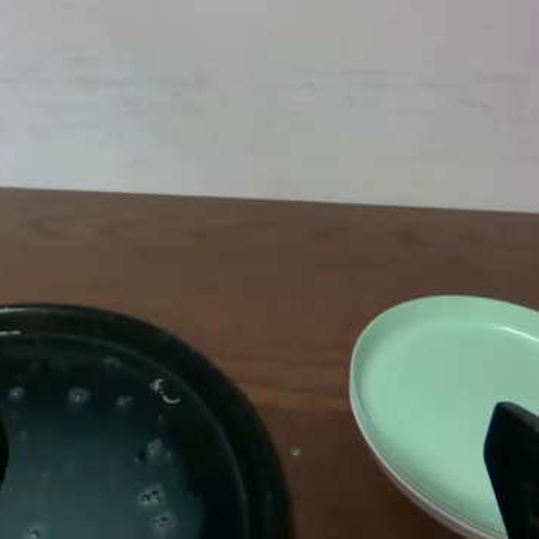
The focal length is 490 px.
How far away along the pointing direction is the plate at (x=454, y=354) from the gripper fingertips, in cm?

21.3 centimeters

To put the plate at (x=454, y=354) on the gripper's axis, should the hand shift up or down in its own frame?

down

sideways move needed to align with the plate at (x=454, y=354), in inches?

5.9 inches right

